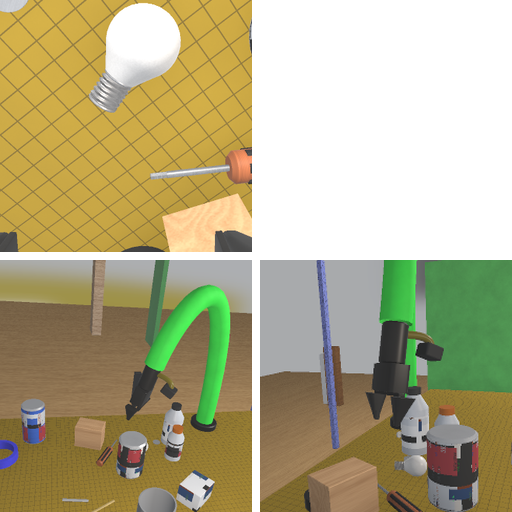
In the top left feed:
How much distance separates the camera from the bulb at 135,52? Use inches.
6.6 inches.
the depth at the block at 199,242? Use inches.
8.7 inches.
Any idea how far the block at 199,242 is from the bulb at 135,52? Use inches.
4.8 inches.
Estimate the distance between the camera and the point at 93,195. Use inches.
9.5 inches.
